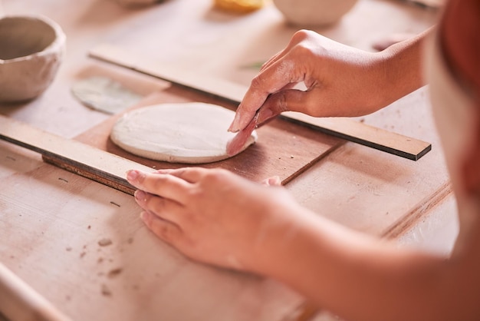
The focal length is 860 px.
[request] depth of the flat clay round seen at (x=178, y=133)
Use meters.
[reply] 0.917 meters
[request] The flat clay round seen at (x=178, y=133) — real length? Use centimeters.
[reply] 15.5 centimeters
